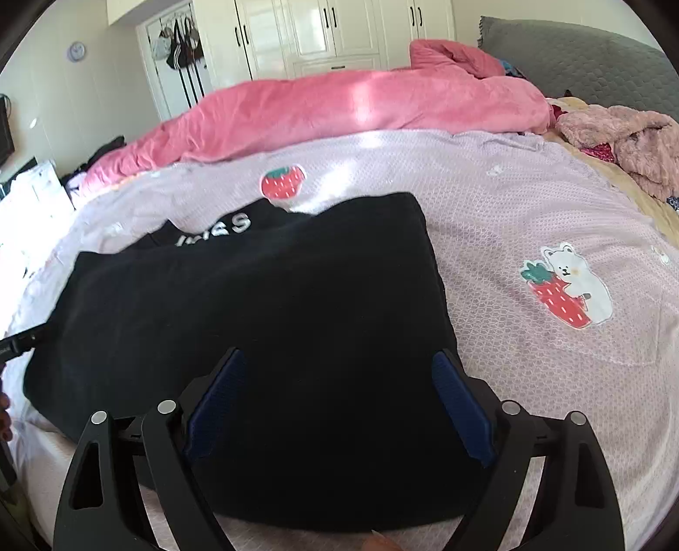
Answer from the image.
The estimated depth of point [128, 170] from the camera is 22.5 in.
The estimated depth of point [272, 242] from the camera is 8.2 in.
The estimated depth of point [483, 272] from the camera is 7.0 in.
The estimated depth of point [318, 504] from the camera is 3.3 in.
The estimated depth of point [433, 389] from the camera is 4.4 in.
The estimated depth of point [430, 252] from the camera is 6.6 in.
